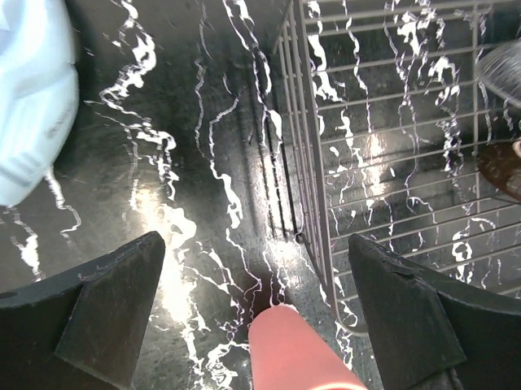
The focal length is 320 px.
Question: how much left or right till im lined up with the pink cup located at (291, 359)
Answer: right by 2.5 cm

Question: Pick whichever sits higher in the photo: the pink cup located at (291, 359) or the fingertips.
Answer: the fingertips

